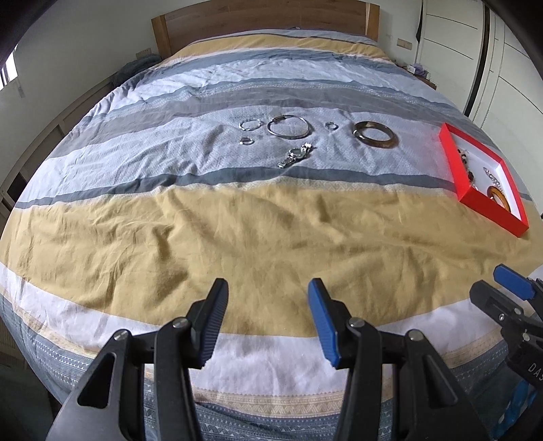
<question>Work out how much farther point x=248, y=79 lies from the camera than point x=406, y=300 does. Use inches.</question>
<answer>13.5 inches</answer>
<question>Work out how much farther point x=207, y=101 lies from the camera than point x=182, y=297 does. Use inches.</question>
<answer>9.3 inches</answer>
<question>Work out how much farther point x=171, y=85 lies from the camera than point x=412, y=346 does. Use inches.</question>
<answer>19.7 inches</answer>
